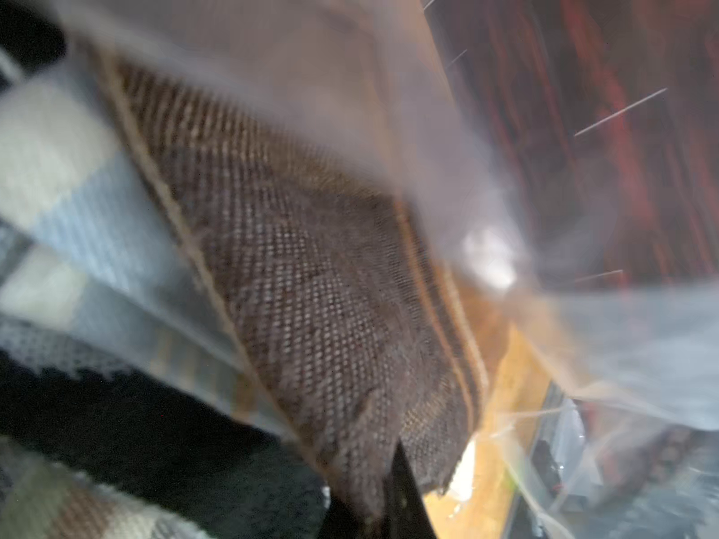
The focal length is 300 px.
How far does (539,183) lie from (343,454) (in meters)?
0.594

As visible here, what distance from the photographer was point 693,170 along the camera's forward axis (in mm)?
419

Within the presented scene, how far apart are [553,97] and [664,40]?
13.3cm

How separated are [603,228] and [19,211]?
2.156 ft

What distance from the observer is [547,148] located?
509mm

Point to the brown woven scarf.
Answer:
[324,304]

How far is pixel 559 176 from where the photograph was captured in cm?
51.3

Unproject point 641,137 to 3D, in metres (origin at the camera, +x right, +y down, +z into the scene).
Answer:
(0.421, -0.184, 0.439)

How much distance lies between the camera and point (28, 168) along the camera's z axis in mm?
74

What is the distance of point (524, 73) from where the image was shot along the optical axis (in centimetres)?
49.9

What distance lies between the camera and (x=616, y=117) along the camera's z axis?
44.8 cm

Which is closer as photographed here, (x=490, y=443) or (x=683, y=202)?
(x=490, y=443)

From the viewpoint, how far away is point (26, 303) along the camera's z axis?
8.0 centimetres

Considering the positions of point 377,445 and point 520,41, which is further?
point 520,41

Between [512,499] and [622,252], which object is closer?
[512,499]

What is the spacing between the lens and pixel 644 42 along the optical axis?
0.409m

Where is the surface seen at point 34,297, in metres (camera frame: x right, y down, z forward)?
(-0.085, 0.007, 0.081)
